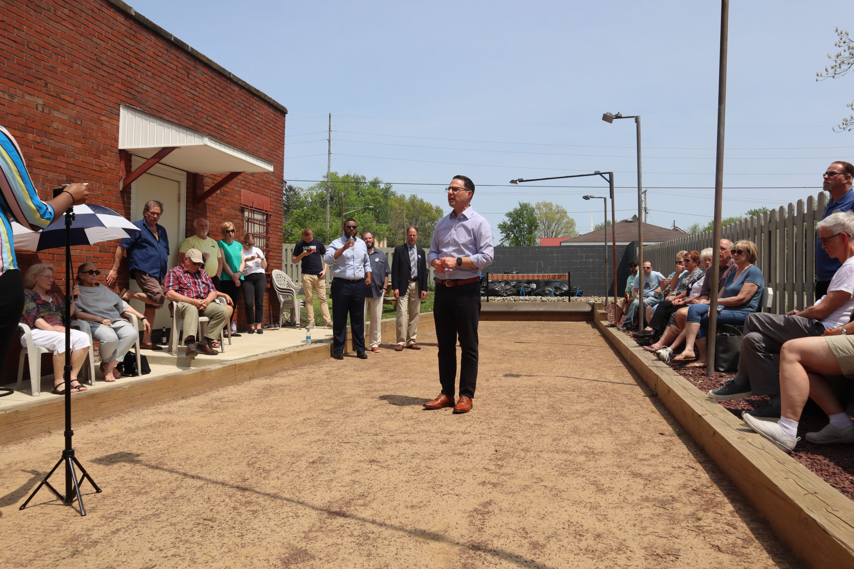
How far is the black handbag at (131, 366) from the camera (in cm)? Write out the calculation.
Edge pixels: (115, 367), (150, 367)
Real size ~ 35.4 cm
Size in pixels = 150 - 115 = 35 px
Focal length ~ 620 px
Distance = focal length * real size / size in pixels = 620 * 35.4 / 35 = 627.1 cm
